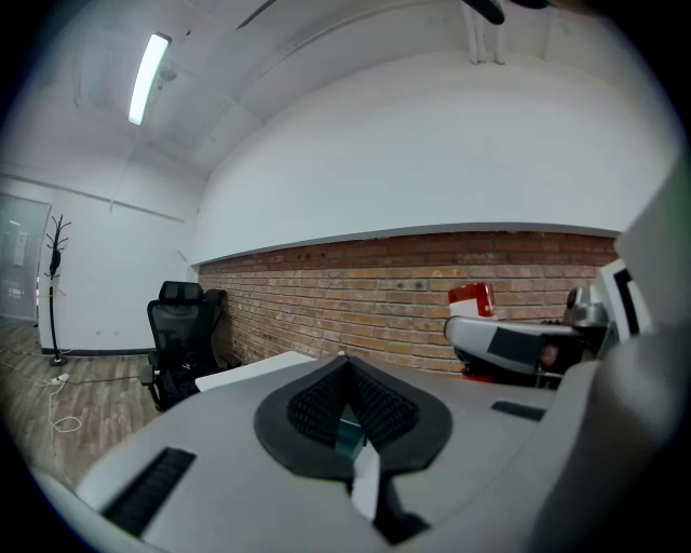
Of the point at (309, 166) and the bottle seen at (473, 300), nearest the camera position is the bottle seen at (473, 300).
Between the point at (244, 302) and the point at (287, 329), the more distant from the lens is the point at (244, 302).
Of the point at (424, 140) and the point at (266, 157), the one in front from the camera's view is the point at (424, 140).
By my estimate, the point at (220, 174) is 1876 millimeters from the camera.
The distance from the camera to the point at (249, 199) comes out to 1235 millimeters.
